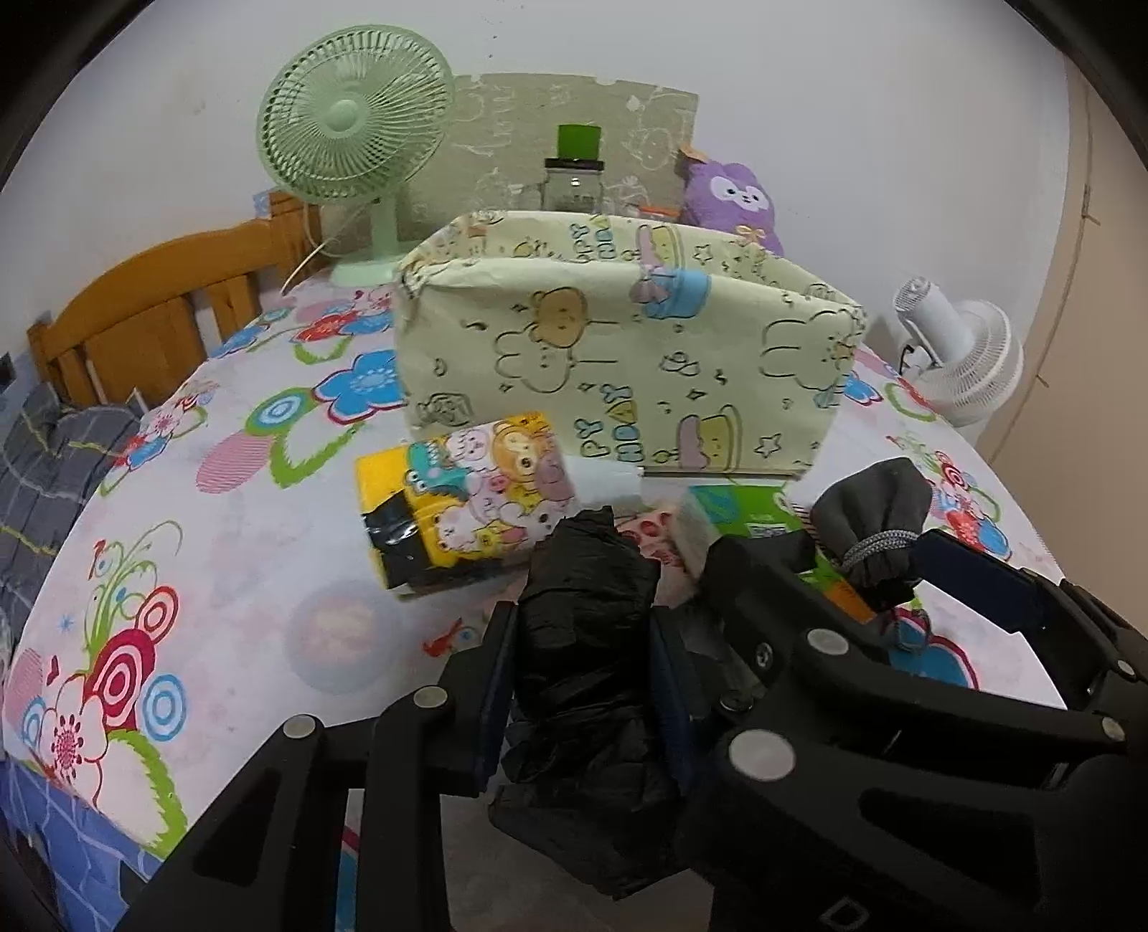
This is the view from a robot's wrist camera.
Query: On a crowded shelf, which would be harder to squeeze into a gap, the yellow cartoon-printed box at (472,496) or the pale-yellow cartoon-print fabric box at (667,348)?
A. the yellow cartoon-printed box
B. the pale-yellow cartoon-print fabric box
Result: B.
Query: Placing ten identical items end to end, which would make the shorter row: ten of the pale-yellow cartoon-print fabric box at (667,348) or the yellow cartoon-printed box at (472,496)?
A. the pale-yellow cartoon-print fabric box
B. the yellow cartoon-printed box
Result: B.
